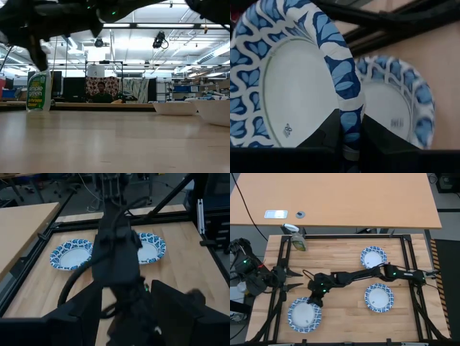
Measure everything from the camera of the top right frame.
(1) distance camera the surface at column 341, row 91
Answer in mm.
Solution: 76 millimeters.
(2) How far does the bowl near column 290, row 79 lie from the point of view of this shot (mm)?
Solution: 150 millimeters.
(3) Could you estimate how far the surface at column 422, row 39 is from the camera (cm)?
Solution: 26.5 centimeters.
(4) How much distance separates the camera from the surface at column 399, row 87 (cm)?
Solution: 21.7 centimeters.
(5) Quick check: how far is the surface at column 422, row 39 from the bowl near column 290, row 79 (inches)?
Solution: 8.9 inches.
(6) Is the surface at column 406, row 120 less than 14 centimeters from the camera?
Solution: No.
